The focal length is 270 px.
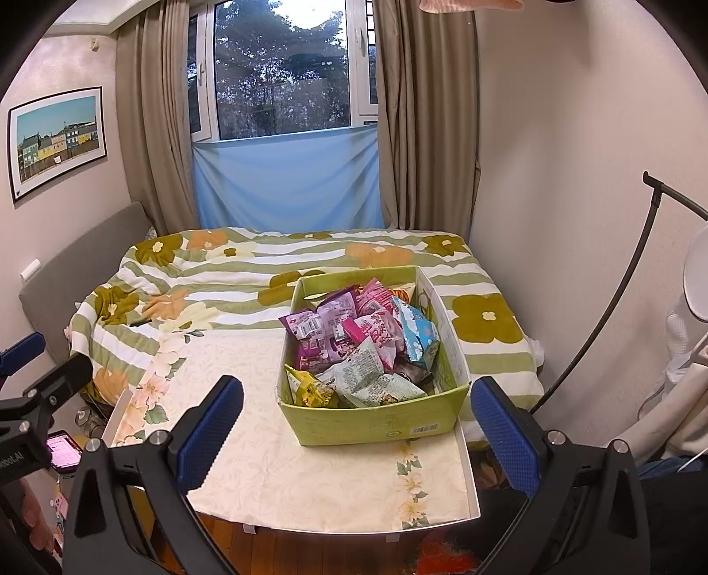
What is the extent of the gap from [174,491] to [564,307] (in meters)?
1.012

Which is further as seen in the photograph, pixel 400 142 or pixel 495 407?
pixel 400 142

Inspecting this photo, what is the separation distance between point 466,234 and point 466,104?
79.8 centimetres

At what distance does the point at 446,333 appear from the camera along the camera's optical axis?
0.405 metres

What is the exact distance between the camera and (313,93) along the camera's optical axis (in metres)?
1.256

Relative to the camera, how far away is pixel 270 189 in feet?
5.182

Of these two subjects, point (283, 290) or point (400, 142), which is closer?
point (283, 290)

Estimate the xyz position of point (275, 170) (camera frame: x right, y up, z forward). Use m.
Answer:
(-0.504, 0.825, 1.511)

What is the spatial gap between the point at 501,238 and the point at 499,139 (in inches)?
19.76

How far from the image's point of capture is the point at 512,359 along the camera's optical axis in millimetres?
706

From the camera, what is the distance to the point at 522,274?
98.8cm

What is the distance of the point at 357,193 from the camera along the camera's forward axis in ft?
5.318

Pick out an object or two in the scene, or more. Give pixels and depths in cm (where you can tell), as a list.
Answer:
- cream floral-cloth table [275, 465]: 34.6 cm
- green cardboard box [376, 420]: 31.7 cm
- black curved stand [620, 288]
- phone [64, 451]

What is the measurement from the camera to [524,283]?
3.205ft

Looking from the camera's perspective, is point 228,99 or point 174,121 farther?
point 228,99

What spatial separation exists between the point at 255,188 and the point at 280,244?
0.565m

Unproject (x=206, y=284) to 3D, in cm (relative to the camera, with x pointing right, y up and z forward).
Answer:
(-68.3, 7.8, 110.3)

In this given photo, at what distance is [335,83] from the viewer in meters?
1.219
